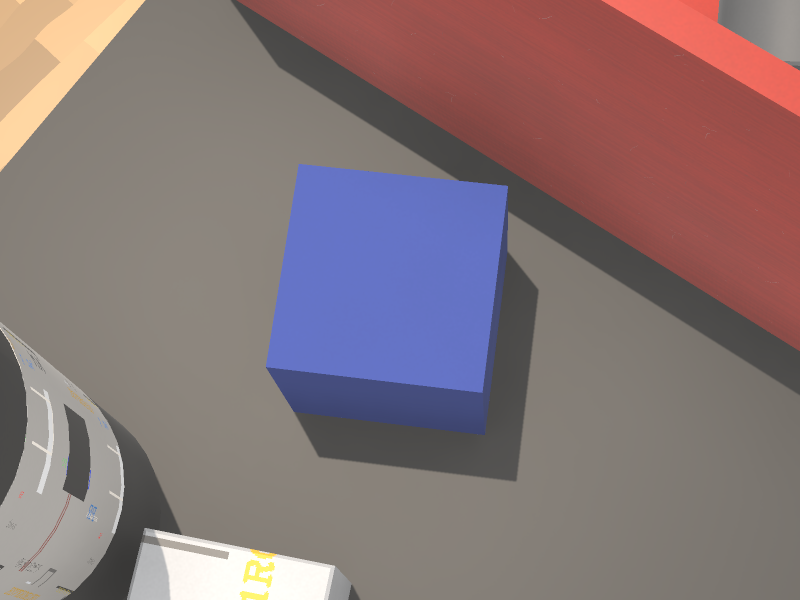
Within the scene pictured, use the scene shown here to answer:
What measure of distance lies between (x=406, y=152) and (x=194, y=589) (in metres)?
0.13

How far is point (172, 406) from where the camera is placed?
401 mm

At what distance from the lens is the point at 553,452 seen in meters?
0.39

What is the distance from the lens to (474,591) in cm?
38.3

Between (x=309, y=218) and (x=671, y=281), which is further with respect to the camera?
(x=671, y=281)

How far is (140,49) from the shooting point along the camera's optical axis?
16.90 inches

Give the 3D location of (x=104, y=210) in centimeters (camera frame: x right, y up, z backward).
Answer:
(-7.9, 2.4, -41.7)

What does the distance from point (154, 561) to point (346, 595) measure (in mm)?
53

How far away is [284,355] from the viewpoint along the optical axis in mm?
351

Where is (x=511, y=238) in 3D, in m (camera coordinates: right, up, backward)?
(0.029, 0.016, -0.407)

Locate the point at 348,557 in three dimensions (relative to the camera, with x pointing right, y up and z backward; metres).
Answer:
(-0.013, -0.064, -0.387)

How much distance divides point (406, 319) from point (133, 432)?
0.294 feet

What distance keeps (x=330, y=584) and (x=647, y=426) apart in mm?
95

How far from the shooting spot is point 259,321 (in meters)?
0.41

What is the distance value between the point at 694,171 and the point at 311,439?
4.82 inches

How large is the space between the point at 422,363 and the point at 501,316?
5.8 centimetres

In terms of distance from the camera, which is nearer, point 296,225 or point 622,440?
point 296,225

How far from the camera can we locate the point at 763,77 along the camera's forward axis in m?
0.29

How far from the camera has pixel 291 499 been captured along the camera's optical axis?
392 millimetres

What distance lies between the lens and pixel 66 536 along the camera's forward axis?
32.0 centimetres

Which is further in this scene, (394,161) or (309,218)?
(394,161)
